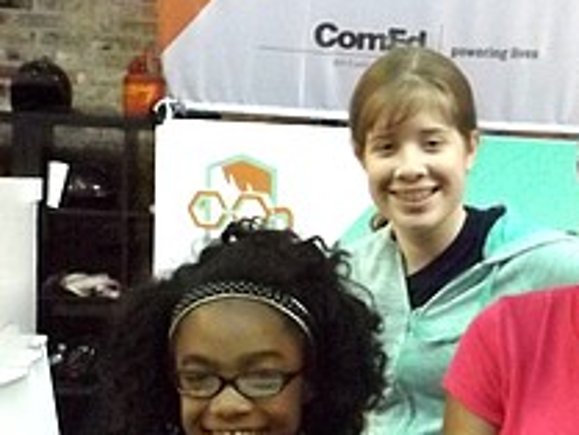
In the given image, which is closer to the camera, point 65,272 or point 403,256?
point 403,256

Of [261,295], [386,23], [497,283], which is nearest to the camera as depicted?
[261,295]

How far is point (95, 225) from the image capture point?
217 inches

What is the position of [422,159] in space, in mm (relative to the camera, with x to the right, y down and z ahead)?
(225, -98, 2157)

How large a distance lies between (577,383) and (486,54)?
3.72 metres

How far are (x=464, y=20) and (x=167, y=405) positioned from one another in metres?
3.40

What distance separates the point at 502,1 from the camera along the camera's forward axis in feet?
15.9

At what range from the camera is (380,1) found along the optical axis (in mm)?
4884

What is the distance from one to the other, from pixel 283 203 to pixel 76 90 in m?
1.40

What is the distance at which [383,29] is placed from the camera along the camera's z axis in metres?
4.92

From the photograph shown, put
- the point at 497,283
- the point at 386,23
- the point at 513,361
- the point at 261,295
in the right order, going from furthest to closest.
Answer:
the point at 386,23 → the point at 497,283 → the point at 261,295 → the point at 513,361

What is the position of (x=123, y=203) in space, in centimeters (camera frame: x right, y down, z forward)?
(-66, -5, 533)

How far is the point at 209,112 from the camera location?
16.9 ft

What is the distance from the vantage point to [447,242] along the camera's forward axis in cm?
223

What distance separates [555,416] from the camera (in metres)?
1.32

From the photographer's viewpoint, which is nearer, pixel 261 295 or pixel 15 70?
pixel 261 295

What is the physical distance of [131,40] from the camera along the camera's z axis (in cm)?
589

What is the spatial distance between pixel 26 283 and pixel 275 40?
130 centimetres

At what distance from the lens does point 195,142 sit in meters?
4.95

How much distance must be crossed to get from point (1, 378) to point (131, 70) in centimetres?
190

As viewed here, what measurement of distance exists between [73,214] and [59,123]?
365 mm

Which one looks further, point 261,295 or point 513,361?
point 261,295

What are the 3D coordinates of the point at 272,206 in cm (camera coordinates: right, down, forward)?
(-6, -4, 494)
